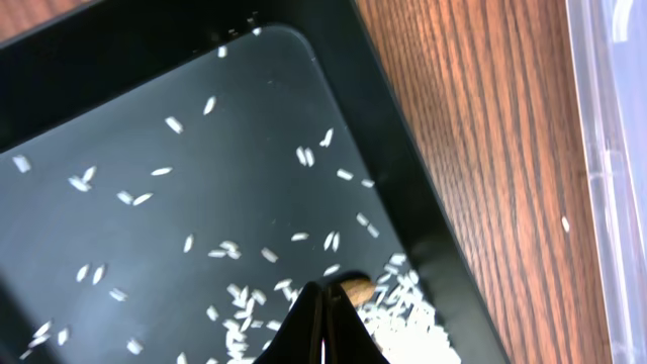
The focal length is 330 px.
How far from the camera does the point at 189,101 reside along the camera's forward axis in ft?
0.414

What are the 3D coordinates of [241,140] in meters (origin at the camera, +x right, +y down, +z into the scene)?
(-0.033, -0.017, 0.129)

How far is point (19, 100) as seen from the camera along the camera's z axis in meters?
0.117

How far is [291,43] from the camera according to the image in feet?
0.418

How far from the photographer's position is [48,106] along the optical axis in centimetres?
12.0

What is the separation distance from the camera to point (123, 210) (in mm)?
129

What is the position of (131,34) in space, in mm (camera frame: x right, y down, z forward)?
(-69, -53, 117)

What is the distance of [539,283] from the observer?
14.9 centimetres

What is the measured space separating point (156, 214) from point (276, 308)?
2.43 inches

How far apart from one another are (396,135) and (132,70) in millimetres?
105

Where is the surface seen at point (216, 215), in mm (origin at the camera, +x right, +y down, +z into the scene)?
(-43, 13, 131)

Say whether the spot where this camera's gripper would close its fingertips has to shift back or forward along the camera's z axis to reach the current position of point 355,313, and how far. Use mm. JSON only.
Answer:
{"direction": "back", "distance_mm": 21}

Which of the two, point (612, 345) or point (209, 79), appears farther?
point (612, 345)

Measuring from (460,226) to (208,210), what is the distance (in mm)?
106

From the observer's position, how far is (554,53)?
0.451ft

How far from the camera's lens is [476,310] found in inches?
5.74

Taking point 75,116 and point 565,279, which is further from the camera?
point 565,279

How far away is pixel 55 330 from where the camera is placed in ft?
0.438

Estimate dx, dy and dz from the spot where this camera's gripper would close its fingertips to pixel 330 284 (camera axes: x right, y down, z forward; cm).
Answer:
(0.3, 0.9, 4.2)

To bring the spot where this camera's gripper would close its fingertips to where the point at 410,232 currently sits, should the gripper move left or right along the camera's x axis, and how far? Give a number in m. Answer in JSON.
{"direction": "right", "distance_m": 0.038}

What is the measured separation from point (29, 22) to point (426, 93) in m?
0.153

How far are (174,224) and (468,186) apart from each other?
4.86 inches

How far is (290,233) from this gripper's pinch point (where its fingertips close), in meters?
0.043
